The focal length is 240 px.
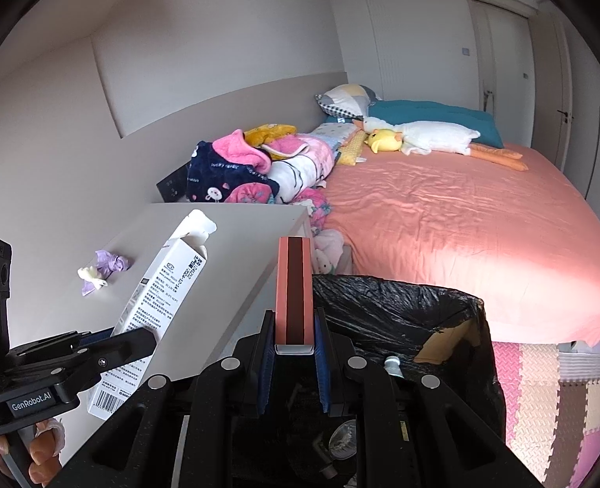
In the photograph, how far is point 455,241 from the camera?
0.666 meters

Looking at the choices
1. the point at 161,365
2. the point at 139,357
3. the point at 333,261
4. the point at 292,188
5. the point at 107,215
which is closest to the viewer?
the point at 139,357

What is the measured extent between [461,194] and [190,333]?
1061 millimetres

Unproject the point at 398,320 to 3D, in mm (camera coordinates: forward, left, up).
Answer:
(367, -167, -126)

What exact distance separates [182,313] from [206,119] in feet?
2.419

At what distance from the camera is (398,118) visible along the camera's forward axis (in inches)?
54.89

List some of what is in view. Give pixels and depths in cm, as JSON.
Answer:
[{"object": "white scrap", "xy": [90, 276], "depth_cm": 32.3}, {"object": "bin", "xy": [413, 300], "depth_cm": 34.5}, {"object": "grey table", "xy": [216, 248], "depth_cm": 36.2}, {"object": "crumpled purple wrapper", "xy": [112, 262], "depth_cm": 36.6}, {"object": "pink sheet", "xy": [472, 229], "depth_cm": 68.8}]

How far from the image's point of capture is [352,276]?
0.391m

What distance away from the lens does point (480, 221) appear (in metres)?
0.704

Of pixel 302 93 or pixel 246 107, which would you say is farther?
pixel 302 93

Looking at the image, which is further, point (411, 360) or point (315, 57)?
point (315, 57)

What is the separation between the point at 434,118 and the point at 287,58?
1.022 m

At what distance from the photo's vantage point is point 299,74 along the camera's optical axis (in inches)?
51.49

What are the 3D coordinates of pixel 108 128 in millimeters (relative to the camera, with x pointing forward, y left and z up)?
(423, 492, 312)

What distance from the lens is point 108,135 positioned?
432mm

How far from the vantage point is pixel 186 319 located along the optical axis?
0.870ft

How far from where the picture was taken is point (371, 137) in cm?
128.9

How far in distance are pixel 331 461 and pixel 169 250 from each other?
429mm
